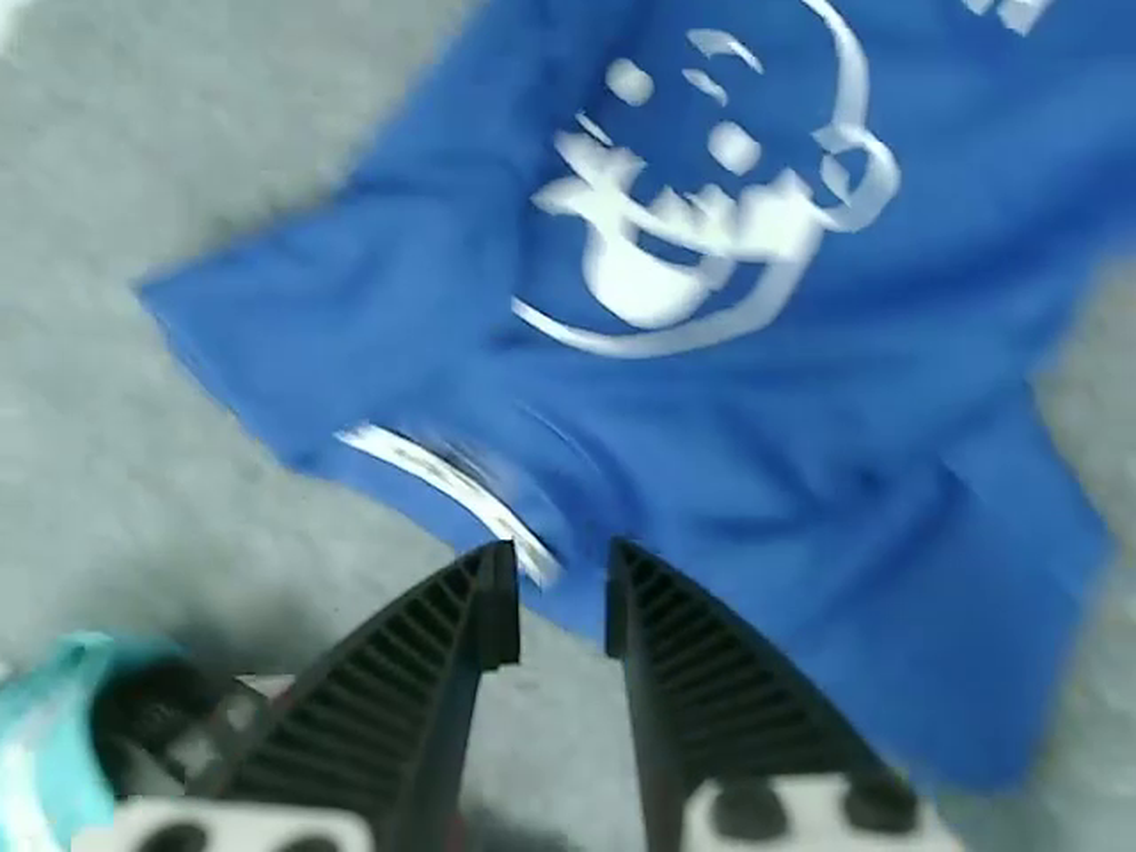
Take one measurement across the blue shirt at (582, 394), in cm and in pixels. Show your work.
Physical size ≈ 26.8 cm
Opposite edges: (213, 394), (1033, 394)
Apparent size = 1033 - 213 = 820 px
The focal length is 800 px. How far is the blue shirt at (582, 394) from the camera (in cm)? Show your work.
Depth = focal length * physical size / apparent size = 800 * 26.8 / 820 = 26.1 cm
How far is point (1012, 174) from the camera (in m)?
0.241
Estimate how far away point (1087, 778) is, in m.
0.248
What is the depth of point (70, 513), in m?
0.324
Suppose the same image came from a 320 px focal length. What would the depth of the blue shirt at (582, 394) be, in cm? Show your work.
Depth = focal length * physical size / apparent size = 320 * 26.8 / 820 = 10.5 cm
